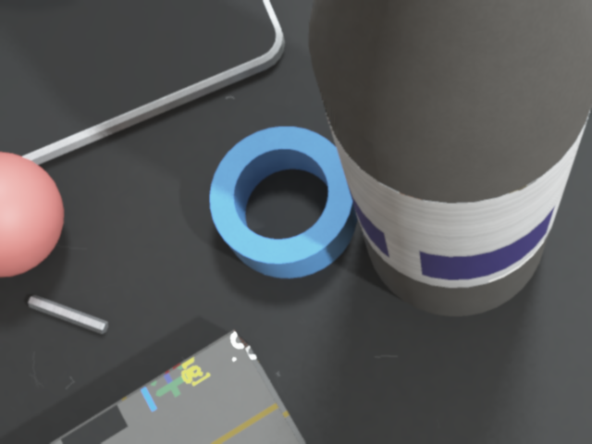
* **the spot at pixel column 111, row 141 distance from lens:** 349 mm
* **the spot at pixel column 249, row 348 distance to camera:** 316 mm
* **measured depth of the spot at pixel column 227, row 409:** 291 mm
* **which farther the spot at pixel column 303, row 33 vs the spot at pixel column 362, row 111:** the spot at pixel column 303, row 33
* **distance between the spot at pixel column 249, row 348 and the spot at pixel column 362, row 111:** 153 mm
